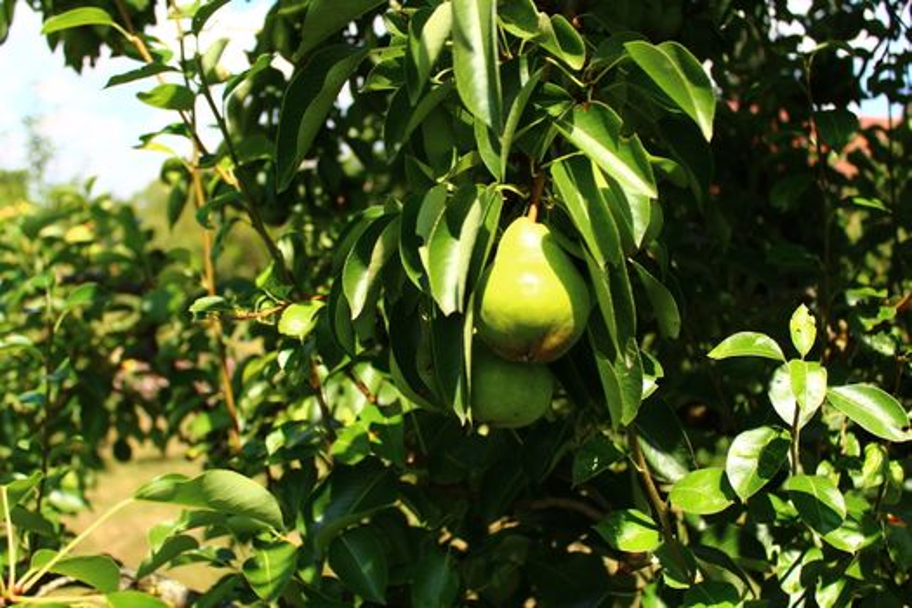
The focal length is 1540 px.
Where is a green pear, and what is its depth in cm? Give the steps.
Position in the image: (530, 296)
Opposite edges: (527, 218), (534, 360)
Size in pixels = sqrt((534 - 527)**2 + (360 - 218)**2) = 142 px
True size ~ 7.4 cm
Distance = focal length * true size / size in pixels = 1540 * 7.4 / 142 = 80.3 cm
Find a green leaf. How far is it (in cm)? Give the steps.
Position in the image: (216, 495)
Opposite edges: (141, 487), (280, 509)
Size in pixels = sqrt((280 - 141)**2 + (509 - 487)**2) = 141 px
True size ~ 7.9 cm
Distance = focal length * true size / size in pixels = 1540 * 7.9 / 141 = 86.3 cm
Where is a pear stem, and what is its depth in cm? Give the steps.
Position in the image: (535, 193)
Opposite edges: (532, 219), (539, 169)
Size in pixels = sqrt((539 - 532)**2 + (219 - 169)**2) = 50 px
True size ~ 2.8 cm
Distance = focal length * true size / size in pixels = 1540 * 2.8 / 50 = 86.2 cm
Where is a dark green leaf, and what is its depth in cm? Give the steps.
Position in the image: (311, 103)
Opposite edges: (278, 185), (372, 0)
Size in pixels = sqrt((372 - 278)**2 + (185 - 0)**2) = 208 px
True size ~ 11.6 cm
Distance = focal length * true size / size in pixels = 1540 * 11.6 / 208 = 85.9 cm
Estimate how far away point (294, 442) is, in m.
1.045
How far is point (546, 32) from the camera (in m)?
0.795
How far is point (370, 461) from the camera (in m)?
1.031
